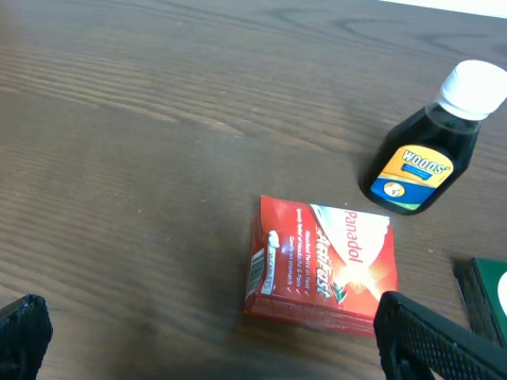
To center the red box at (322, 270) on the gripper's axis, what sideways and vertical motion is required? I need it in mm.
Right 68mm, down 54mm.
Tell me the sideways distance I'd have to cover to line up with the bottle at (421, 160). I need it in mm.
Right 142mm.
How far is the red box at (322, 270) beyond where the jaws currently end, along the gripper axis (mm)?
84mm.
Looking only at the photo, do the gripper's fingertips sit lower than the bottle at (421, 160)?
Yes.
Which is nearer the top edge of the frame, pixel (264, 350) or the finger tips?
The finger tips.
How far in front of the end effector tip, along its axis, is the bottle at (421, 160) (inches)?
5.4in.
